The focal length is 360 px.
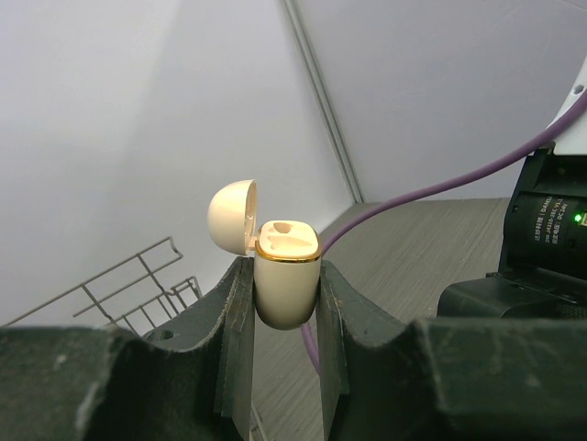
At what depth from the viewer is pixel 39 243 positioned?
60.3cm

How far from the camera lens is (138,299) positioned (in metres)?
0.709

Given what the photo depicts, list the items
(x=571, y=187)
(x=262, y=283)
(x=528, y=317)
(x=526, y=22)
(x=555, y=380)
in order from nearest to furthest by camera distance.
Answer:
(x=555, y=380) < (x=262, y=283) < (x=528, y=317) < (x=571, y=187) < (x=526, y=22)

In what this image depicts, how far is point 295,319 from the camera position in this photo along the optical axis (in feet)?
0.386

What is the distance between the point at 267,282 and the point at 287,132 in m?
0.874

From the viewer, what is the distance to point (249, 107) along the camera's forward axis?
34.26 inches

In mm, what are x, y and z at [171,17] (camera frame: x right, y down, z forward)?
(-253, -421, 735)

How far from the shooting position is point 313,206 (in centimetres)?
101.8

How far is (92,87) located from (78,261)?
315 mm

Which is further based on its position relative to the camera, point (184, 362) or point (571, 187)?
point (571, 187)

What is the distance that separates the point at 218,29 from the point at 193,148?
0.278m

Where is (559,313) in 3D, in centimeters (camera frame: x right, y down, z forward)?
(12.7, 4.4, 17.1)

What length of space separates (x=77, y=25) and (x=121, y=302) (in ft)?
1.664

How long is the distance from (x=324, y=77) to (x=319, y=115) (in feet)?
0.331

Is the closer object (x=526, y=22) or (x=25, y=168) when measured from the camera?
(x=25, y=168)

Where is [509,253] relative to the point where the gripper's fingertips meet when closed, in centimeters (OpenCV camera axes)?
(14.1, 0.1, 7.9)

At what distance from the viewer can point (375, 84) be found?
2.937 feet

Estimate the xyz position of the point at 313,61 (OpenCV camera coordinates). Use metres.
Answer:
(0.051, -0.438, 0.974)

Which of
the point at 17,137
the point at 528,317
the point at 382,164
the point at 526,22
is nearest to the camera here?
the point at 528,317

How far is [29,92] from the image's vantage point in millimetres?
586

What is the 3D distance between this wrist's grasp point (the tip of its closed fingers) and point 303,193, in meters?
0.850

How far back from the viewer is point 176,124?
0.754m

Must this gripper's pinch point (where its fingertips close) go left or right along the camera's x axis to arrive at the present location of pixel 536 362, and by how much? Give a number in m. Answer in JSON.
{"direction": "right", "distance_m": 0.025}

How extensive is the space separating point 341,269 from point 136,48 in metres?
0.602

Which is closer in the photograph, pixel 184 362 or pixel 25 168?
pixel 184 362

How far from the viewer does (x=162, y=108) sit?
28.88 inches

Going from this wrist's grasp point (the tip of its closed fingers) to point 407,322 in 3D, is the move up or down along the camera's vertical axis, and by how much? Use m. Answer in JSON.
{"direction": "down", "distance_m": 0.134}
